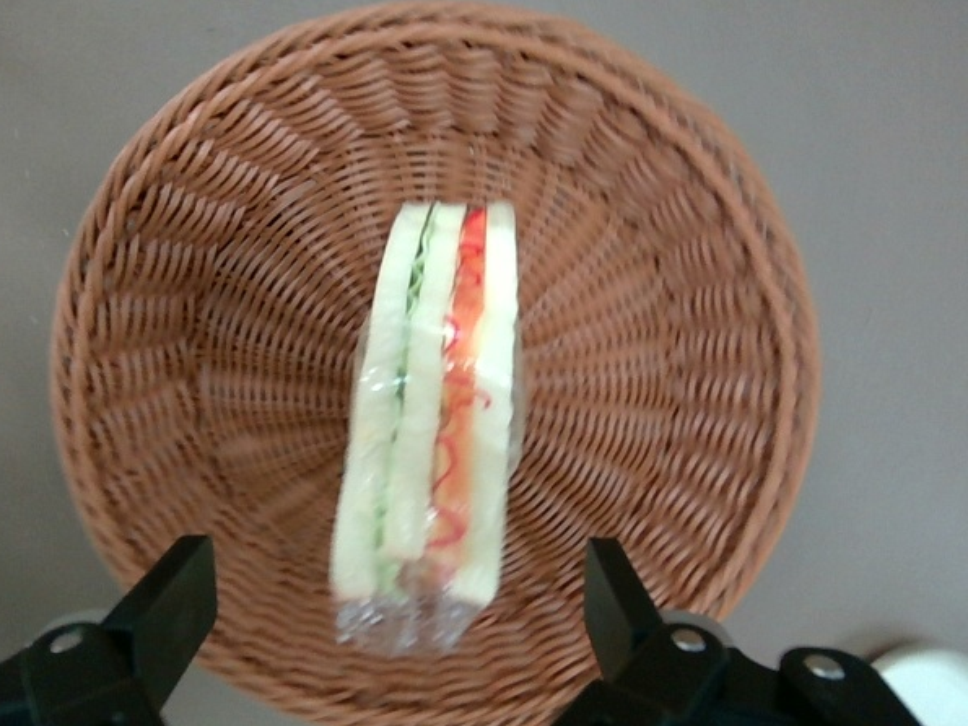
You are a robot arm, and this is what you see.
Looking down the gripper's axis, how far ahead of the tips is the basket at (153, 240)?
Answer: Something like 95 mm.
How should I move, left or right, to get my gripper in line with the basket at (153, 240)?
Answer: left
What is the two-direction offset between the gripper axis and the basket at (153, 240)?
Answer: Move the gripper 103 mm left and 79 mm up.
